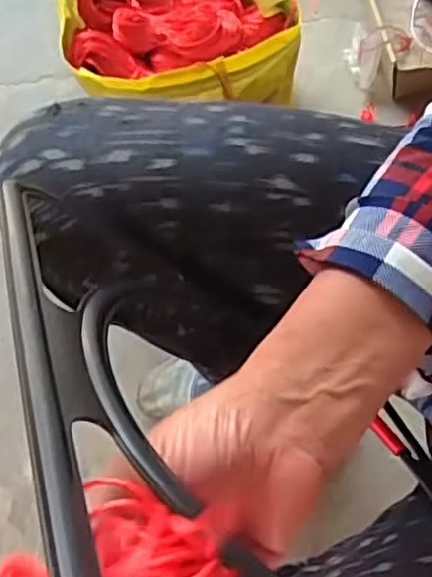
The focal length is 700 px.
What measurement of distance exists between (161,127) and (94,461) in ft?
0.79

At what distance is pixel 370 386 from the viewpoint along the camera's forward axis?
333 mm

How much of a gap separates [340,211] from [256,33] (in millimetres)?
399

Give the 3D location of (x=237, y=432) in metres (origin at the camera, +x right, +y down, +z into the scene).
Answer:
(0.010, 0.063, 0.309)

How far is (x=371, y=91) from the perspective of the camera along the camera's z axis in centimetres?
92.0

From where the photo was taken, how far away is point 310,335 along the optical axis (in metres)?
0.33

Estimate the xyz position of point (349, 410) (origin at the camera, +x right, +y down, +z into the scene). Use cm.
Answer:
(6.4, 5.8, 32.7)

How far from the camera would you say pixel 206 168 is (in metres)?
0.45

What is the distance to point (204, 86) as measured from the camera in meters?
0.73

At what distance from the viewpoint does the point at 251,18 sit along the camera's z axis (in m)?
0.78

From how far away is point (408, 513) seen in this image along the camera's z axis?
465mm

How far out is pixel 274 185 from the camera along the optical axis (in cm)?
44.9

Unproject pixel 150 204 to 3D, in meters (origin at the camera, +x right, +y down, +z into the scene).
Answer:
(-0.040, -0.053, 0.454)

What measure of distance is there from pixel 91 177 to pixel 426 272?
22.4 cm

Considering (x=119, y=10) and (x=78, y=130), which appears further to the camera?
(x=119, y=10)

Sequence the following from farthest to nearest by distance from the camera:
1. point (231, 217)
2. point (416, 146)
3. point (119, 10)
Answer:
point (119, 10)
point (231, 217)
point (416, 146)

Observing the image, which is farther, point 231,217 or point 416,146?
point 231,217

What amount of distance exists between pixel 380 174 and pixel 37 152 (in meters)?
0.22

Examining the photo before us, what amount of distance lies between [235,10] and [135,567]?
67.6 centimetres

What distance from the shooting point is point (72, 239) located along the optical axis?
467mm

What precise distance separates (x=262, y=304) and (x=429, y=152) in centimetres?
16.2

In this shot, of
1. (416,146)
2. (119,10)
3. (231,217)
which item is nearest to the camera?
(416,146)
